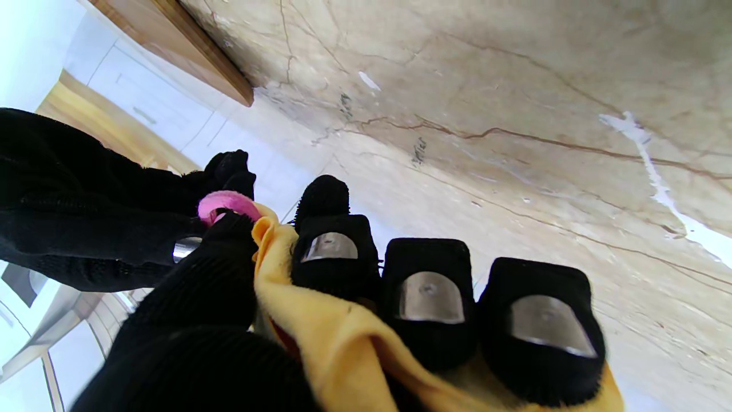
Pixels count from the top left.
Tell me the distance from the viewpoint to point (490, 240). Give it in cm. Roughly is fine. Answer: 24 centimetres
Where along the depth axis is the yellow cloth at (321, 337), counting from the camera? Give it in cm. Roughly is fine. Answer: 6 centimetres
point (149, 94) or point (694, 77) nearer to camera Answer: point (694, 77)
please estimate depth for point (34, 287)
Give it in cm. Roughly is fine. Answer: 72 centimetres
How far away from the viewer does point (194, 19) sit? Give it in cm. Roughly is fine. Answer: 23 centimetres
